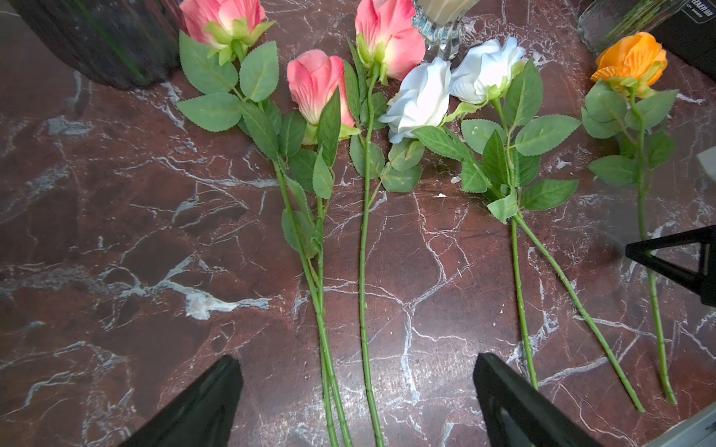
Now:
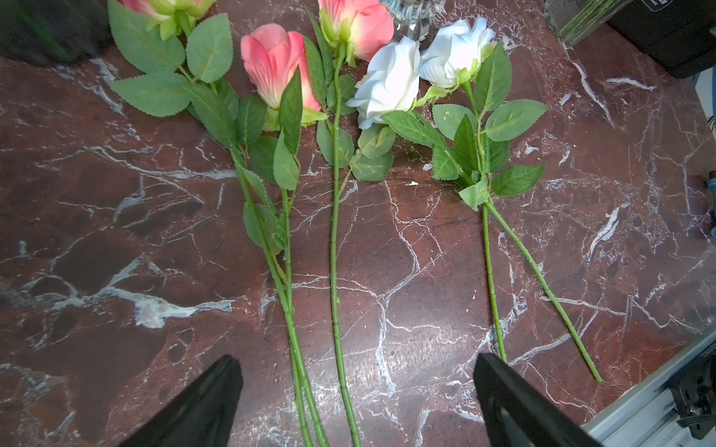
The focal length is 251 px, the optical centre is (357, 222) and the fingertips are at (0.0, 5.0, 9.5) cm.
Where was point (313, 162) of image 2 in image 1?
[346, 174]
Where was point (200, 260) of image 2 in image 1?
[242, 260]
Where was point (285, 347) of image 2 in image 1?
[315, 346]
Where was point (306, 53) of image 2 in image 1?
[344, 74]
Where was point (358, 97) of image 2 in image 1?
[390, 113]
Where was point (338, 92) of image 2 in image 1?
[370, 109]
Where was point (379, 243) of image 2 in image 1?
[407, 252]
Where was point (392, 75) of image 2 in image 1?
[424, 93]
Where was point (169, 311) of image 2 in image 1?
[214, 305]
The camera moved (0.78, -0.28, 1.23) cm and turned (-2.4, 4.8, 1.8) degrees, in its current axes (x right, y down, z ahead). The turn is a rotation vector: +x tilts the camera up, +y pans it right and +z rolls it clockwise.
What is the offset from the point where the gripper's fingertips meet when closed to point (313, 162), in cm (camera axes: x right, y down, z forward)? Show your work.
Match in image 1: (346, 174)
Lens distortion: small
With the camera's turn undone = (346, 174) rotated by (2.4, -4.8, -1.8) degrees = (323, 163)
Disparity in x = 323 − 313 = 10 px
Pixels from centre = 323 − 357 = -34 px
Depth = (focal length × move right − pixels from centre × move ahead) ÷ disparity = (251 × 0.78 − (-34) × 1.23) ÷ 10 = (195.78 − (-41.82)) ÷ 10 = 237.6 ÷ 10 = 23.8 cm
Right of the camera ≈ -4.1 cm
Down from the camera ≈ -5.3 cm
Offset = (right, down, depth) − fingertips = (-4.1, -5.3, 23.8) − (0.0, 5.0, 9.5) = (-4.1, -10.3, 14.3) cm
Would the fingertips close on that exact spot? no
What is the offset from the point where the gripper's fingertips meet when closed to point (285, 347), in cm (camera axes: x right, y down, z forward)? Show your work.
Match in image 1: (315, 346)
Lens distortion: small
With the camera's turn undone = (315, 346) rotated by (2.4, -4.8, -1.8) degrees = (298, 337)
Disparity in x = 298 − 285 = 13 px
Pixels from centre = 298 − 357 = -59 px
Depth = (focal length × move right − pixels from centre × move ahead) ÷ disparity = (251 × 0.78 − (-59) × 1.23) ÷ 13 = (195.78 − (-72.57)) ÷ 13 = 268.35 ÷ 13 = 20.6 cm
Right of the camera ≈ -6.0 cm
Down from the camera ≈ 9.7 cm
Offset = (right, down, depth) − fingertips = (-6.0, 9.7, 20.6) − (0.0, 5.0, 9.5) = (-6.0, 4.7, 11.1) cm
Would the fingertips close on that exact spot? no
